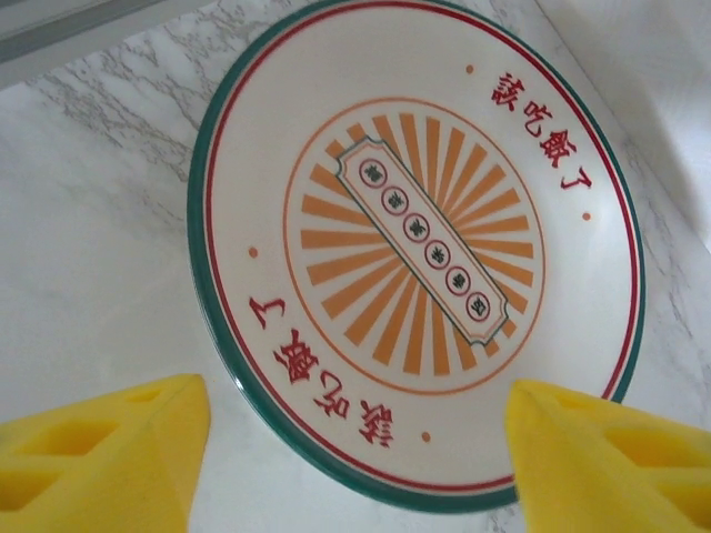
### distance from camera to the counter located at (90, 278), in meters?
0.141 m

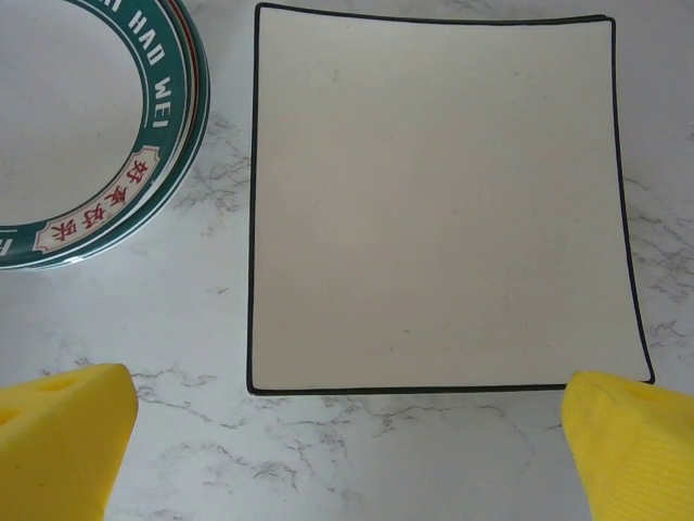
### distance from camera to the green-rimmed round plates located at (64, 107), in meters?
0.232 m

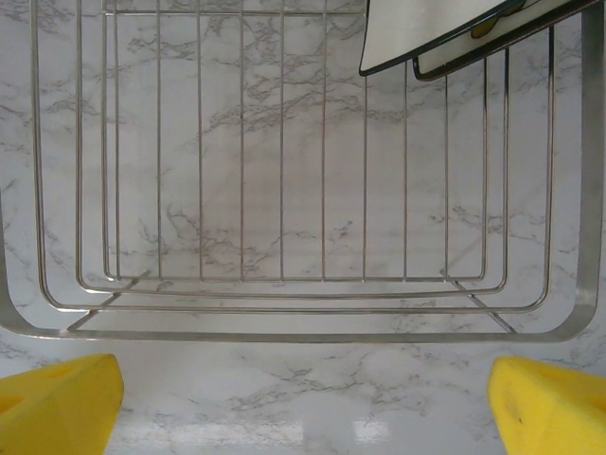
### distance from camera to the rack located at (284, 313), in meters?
0.286 m

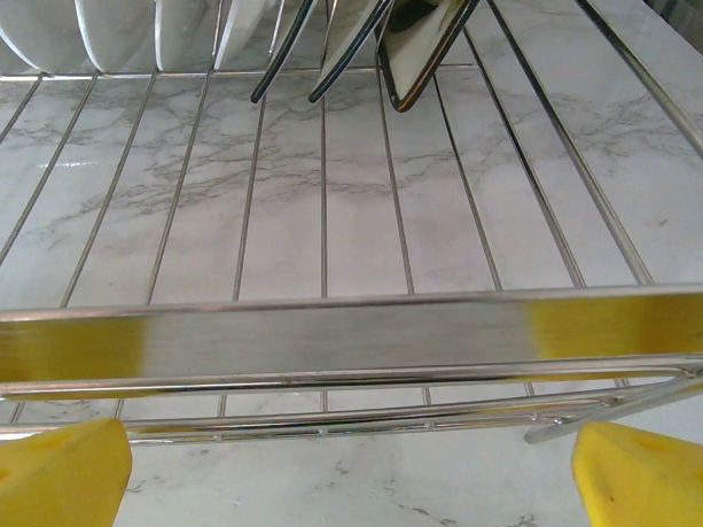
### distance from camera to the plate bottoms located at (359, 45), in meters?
0.188 m

